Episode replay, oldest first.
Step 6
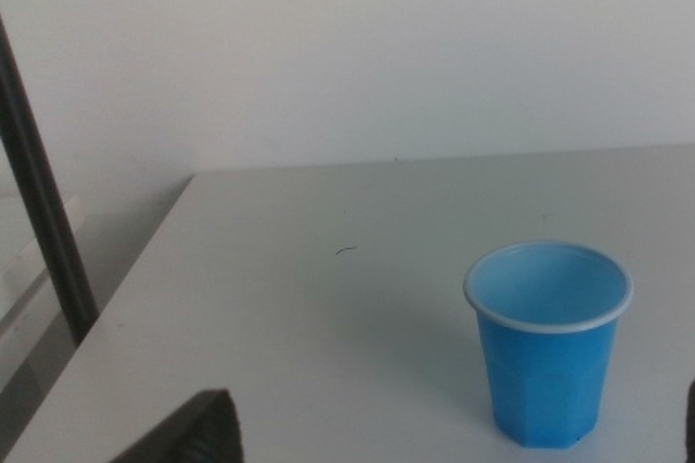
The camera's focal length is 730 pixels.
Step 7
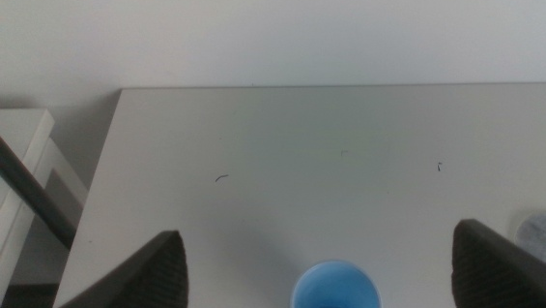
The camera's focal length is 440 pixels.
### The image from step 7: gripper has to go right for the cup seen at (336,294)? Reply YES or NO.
YES

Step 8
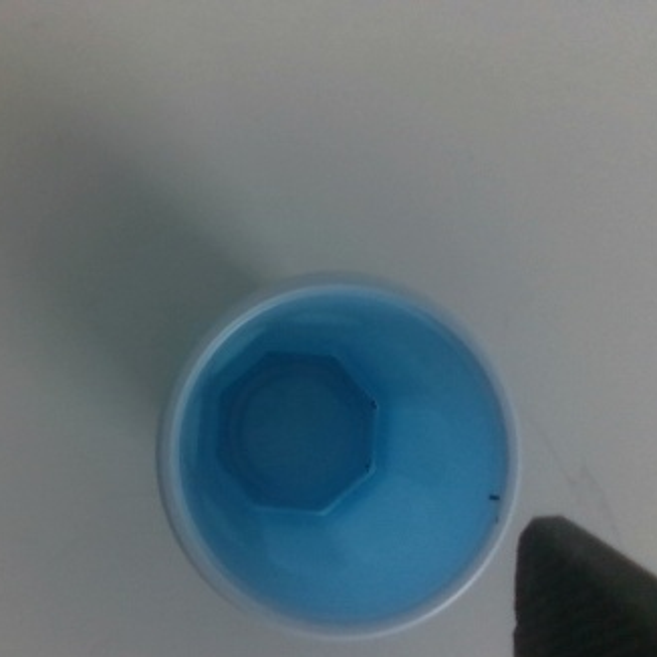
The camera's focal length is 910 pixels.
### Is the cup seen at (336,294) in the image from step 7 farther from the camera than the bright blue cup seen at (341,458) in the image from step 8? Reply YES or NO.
YES

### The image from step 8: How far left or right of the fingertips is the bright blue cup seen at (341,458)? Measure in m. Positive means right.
0.032

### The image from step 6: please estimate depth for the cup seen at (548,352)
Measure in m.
0.301

